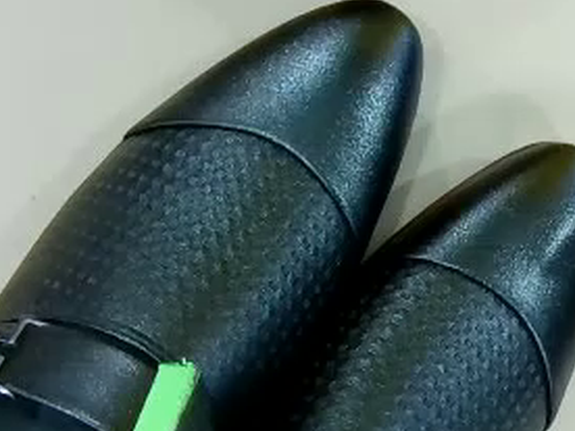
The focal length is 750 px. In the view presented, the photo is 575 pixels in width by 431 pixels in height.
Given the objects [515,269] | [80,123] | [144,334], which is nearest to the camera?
[144,334]

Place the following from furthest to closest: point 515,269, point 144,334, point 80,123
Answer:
point 80,123
point 515,269
point 144,334

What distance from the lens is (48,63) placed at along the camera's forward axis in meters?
0.265

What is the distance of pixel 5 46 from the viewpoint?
0.266 metres

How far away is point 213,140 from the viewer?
0.715 ft

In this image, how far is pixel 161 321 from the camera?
18.6cm

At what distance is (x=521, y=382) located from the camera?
0.209 metres

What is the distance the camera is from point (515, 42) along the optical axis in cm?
27.1

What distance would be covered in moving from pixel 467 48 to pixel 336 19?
63mm

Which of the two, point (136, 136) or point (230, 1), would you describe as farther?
point (230, 1)

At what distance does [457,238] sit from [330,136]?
4.8 cm

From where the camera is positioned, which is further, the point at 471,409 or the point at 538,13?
the point at 538,13

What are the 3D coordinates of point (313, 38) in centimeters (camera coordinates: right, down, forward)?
(0.7, -5.5, 23.0)

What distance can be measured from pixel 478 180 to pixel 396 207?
3.7 cm

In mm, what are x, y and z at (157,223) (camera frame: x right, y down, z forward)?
(-36, 2, 204)

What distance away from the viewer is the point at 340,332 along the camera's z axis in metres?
0.210

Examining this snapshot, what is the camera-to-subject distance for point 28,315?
19.1 cm

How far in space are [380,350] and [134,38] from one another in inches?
5.72

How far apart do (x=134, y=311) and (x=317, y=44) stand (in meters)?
0.100

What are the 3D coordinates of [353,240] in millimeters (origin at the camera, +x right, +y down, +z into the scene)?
(19, 7, 219)

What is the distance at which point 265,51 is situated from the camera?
0.765ft

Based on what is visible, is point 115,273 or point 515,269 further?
point 515,269

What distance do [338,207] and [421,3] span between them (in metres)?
0.101
